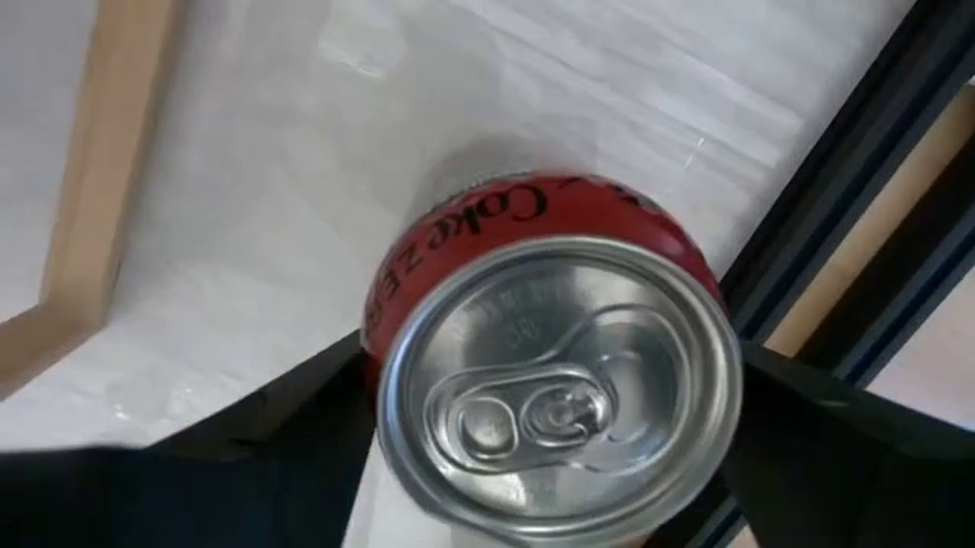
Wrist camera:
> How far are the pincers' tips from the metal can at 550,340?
Approximately 3.5 centimeters
